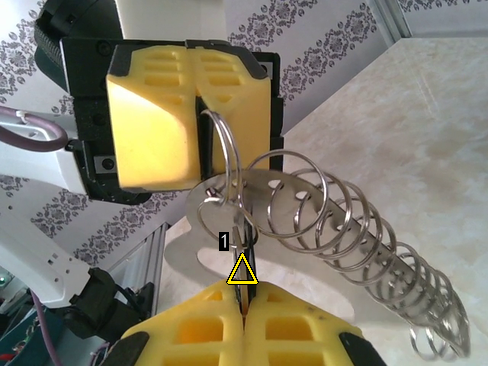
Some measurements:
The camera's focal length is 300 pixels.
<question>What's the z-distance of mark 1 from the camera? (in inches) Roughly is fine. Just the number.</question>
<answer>3</answer>
